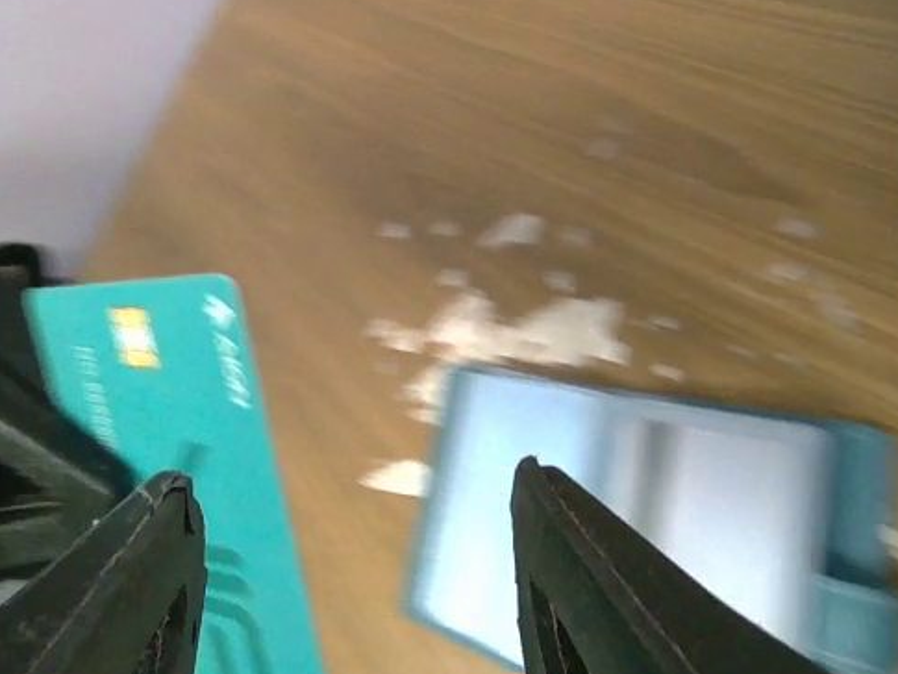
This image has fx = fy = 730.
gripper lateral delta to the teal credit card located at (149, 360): 0.036 meters to the left.
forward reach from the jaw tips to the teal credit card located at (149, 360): 0.035 meters.
